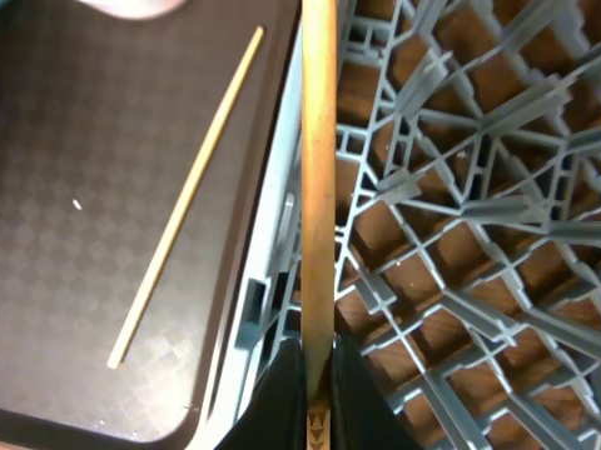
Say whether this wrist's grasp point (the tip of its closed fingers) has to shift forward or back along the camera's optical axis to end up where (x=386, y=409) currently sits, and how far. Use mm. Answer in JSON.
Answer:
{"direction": "back", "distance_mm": 33}

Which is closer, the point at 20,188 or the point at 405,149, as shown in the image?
the point at 405,149

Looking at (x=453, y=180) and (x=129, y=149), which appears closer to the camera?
(x=453, y=180)

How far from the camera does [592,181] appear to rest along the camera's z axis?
0.239 metres

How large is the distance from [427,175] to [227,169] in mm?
127

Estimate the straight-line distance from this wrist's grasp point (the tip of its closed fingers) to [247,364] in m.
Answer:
0.082

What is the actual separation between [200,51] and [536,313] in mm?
265

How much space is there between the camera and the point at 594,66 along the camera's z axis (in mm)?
234

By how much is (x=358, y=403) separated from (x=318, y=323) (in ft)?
0.094

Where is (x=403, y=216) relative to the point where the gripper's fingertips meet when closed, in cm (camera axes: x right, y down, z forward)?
(6.2, -3.9, 15.5)

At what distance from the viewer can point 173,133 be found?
0.268 meters

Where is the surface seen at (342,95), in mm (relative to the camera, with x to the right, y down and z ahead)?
(27, -82, 257)

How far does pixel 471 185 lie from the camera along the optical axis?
24.3cm

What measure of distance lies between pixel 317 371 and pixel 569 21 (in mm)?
265

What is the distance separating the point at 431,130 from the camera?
0.248 meters

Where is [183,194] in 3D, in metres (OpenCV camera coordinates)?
(-0.076, -0.020, 0.265)

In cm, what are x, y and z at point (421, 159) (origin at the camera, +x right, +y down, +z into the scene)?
(7.4, -4.0, 24.7)

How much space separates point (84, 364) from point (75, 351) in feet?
0.033

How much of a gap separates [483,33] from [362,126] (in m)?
0.095

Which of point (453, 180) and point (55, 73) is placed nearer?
point (453, 180)

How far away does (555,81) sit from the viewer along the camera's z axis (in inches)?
6.50

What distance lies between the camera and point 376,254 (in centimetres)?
25.7

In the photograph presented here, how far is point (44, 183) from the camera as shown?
274mm

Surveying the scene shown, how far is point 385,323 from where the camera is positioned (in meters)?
0.256

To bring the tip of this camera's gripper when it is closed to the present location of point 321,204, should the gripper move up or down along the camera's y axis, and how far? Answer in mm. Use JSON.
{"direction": "up", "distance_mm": 39}
